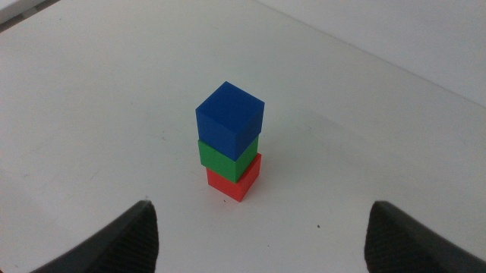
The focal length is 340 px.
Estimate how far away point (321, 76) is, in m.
0.58
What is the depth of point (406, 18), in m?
0.53
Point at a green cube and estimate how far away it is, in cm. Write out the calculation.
Pixel: (228, 167)
Edge pixels: (201, 162), (252, 159)
Size in the image = sqrt((252 - 201)**2 + (162 - 159)**2) = 51 px
Actual size ~ 6.0 cm
Depth = focal length * actual size / size in the image = 340 * 6.0 / 51 = 40.0 cm
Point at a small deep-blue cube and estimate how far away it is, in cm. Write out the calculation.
Pixel: (230, 111)
Edge pixels: (203, 102), (256, 136)
Size in the image = sqrt((256 - 203)**2 + (136 - 102)**2) = 63 px
Actual size ~ 6.7 cm
Depth = focal length * actual size / size in the image = 340 * 6.7 / 63 = 36.2 cm
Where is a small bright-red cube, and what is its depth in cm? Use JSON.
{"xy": [235, 189], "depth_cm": 42.4}
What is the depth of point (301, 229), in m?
0.43
